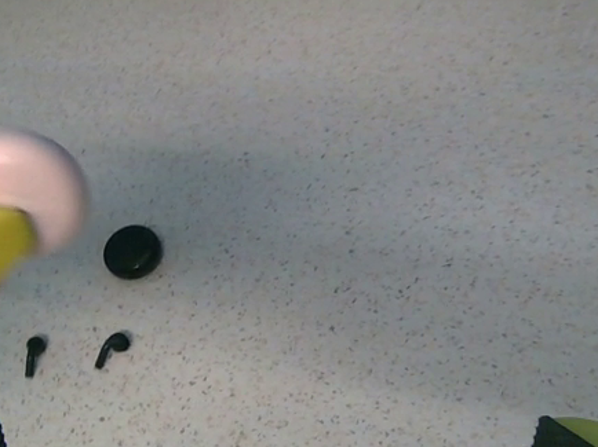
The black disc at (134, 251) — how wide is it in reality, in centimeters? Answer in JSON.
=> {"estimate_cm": 4.9}
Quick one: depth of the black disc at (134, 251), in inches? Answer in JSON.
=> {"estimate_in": 17.6}
